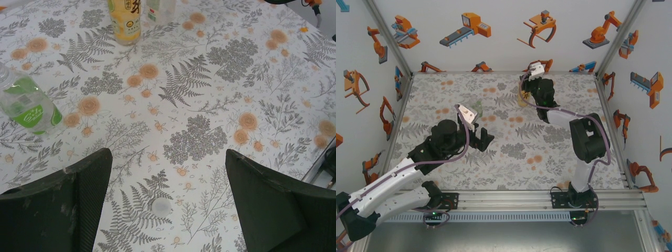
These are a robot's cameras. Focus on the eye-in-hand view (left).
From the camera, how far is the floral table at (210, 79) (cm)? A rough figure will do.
It's about 46 centimetres away.

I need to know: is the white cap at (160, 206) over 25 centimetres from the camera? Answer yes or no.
Yes

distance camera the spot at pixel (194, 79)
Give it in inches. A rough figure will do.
18 inches.

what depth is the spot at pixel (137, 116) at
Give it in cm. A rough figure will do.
It's about 41 centimetres away.

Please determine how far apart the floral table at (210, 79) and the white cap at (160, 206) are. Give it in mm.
Approximately 289 millimetres.

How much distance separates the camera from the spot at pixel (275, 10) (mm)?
Approximately 579 millimetres.

